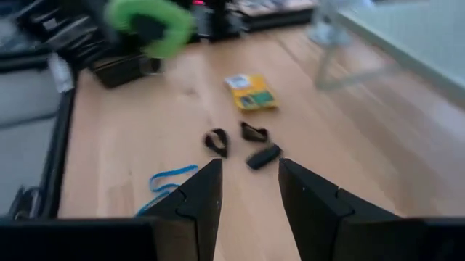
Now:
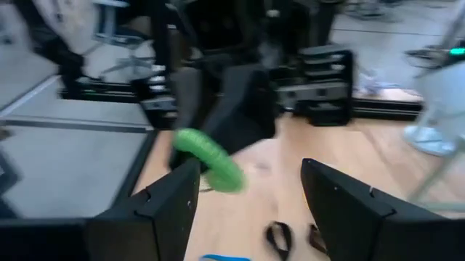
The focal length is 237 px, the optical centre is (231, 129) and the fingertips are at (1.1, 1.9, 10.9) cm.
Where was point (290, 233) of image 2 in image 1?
[226, 135]
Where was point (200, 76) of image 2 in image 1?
out of view
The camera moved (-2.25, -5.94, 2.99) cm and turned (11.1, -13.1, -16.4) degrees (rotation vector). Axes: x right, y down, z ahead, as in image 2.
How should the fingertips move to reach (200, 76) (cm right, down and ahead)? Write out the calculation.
In image 1: out of view, so can't triangulate
Estimated depth ≈ 17.2 cm
Right of the camera = (x - centre x) × depth / focal length = (200 - 231) × 17.2 / 237 = -2.2 cm
Down from the camera = (y - centre y) × depth / focal length = (76 - 129) × 17.2 / 237 = -3.8 cm
Offset = (right, down, depth) - fingertips = (-2.2, -3.8, 17.2) - (1.1, 1.9, 10.9) = (-3.3, -5.7, 6.3) cm
If I closed now, would that point be between the fingertips? no
